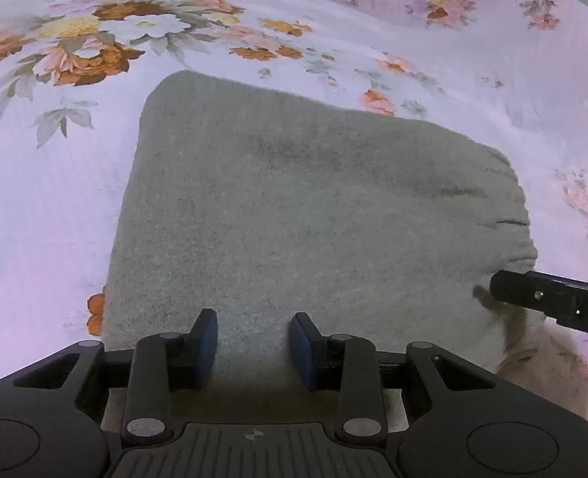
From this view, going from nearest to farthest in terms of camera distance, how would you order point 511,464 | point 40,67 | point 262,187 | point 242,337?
point 511,464 < point 242,337 < point 262,187 < point 40,67

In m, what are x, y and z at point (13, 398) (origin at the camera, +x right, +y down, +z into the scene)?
(-0.059, 0.035, 0.056)

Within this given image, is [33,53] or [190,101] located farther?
[33,53]

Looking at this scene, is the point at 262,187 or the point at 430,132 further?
the point at 430,132

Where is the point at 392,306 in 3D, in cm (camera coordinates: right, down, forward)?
(5.0, 3.4, 18.1)

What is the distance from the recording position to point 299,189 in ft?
0.685

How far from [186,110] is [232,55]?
25.6cm

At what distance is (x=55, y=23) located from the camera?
393 millimetres

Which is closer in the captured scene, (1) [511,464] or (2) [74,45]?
(1) [511,464]

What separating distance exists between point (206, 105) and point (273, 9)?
589mm

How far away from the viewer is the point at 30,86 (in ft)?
0.922

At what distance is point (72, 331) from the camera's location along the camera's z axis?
0.507ft

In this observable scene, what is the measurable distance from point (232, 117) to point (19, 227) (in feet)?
0.505

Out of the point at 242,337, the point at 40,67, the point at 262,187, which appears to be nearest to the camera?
the point at 242,337

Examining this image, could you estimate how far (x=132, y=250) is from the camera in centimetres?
15.9

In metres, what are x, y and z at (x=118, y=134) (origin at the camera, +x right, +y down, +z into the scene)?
(-0.142, -0.085, 0.266)

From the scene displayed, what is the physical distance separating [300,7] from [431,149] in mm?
674

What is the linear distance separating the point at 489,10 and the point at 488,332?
0.909m

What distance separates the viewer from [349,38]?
0.632 meters

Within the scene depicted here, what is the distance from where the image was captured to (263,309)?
0.534 feet

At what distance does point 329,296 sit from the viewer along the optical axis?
17.5cm

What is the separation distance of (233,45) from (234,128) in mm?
303

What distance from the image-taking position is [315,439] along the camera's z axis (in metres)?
0.060
